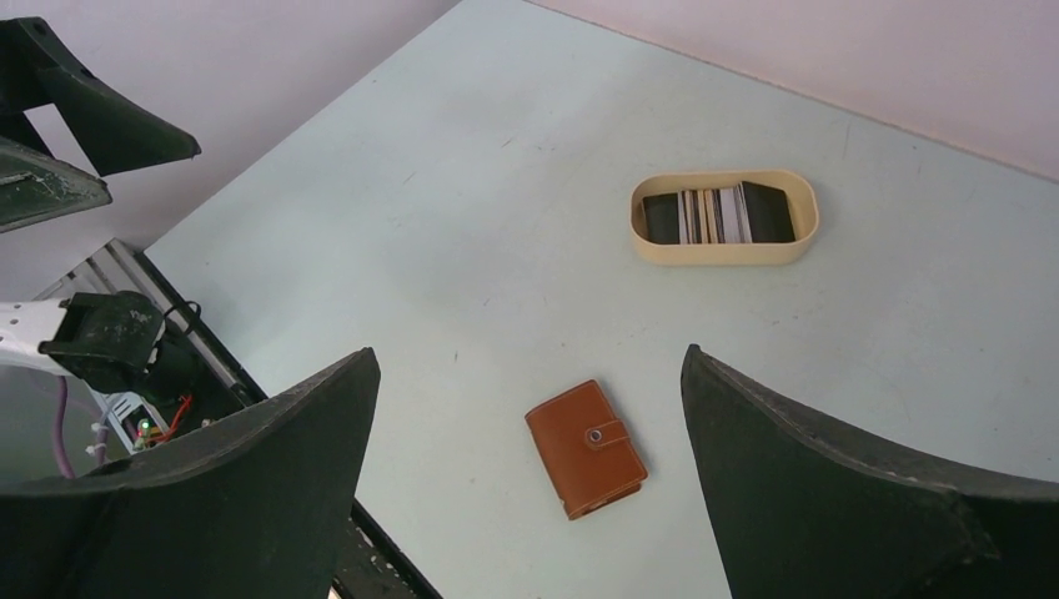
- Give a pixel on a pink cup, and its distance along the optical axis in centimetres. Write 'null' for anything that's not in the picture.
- null
- Give the pixel coordinates of any card holder. Write 'null' for anything that's not in the picture.
- x=585, y=447
- Find the tray. Give the pixel, then the depth in centimetres. Write 'null' for anything that's not in the picture.
- x=724, y=253, 55.3 cm
